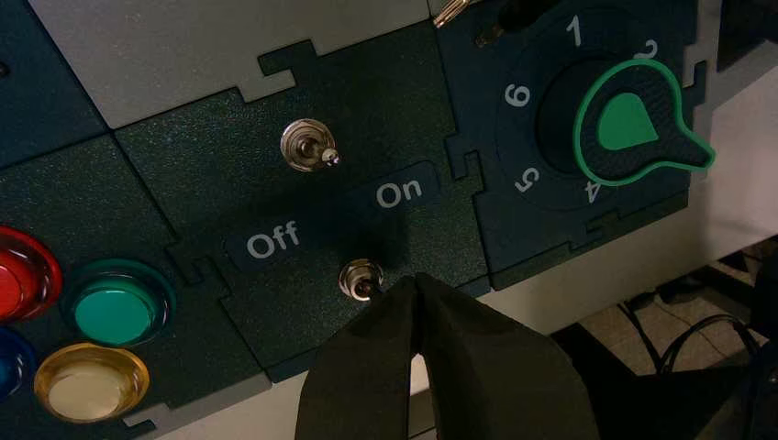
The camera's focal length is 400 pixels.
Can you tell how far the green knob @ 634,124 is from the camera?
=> 0.130 m.
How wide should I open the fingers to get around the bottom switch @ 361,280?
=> 0.016 m.
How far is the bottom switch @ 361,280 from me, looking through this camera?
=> 0.146 m.
